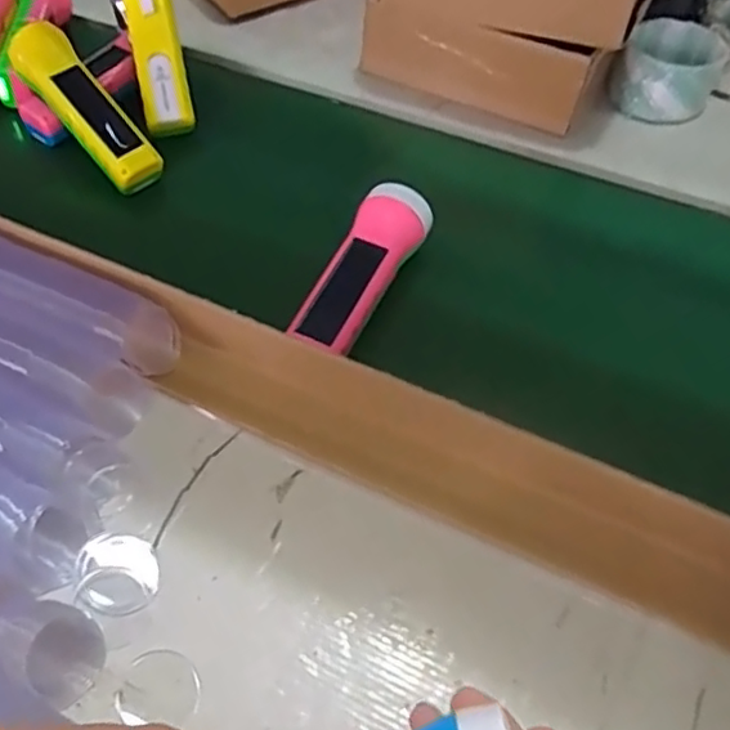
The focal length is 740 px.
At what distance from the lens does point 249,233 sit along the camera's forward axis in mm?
678

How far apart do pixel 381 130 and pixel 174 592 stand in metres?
0.451

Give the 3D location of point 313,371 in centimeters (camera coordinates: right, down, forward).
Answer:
(-3.6, 0.5, 47.4)

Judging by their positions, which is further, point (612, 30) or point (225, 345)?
point (612, 30)

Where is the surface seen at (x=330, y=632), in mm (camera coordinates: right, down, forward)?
(-22, 150, 407)

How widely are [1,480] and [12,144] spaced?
1.288 ft

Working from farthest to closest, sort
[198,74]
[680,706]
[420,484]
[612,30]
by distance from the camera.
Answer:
[198,74] > [612,30] > [420,484] > [680,706]

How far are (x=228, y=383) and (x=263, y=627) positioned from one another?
17.2 cm

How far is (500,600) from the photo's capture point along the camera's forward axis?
418 millimetres

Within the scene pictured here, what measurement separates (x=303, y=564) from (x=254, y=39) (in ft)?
1.827

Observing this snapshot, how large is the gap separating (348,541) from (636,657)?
0.539 feet

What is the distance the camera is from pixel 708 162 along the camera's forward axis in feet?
2.173

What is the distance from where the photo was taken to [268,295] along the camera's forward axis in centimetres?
70.3

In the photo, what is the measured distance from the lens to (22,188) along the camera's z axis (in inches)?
26.57

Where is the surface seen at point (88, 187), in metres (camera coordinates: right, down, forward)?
(-0.259, -0.163, 0.666)

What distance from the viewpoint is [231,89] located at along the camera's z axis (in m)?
0.683

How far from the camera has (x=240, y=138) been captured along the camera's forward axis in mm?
666

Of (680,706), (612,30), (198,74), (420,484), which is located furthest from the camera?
(198,74)

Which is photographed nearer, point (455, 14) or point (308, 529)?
point (308, 529)

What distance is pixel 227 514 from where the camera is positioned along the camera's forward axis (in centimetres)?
44.0

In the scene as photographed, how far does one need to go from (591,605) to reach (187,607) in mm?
225

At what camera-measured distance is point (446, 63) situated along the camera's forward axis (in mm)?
678

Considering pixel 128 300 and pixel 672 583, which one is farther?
pixel 128 300
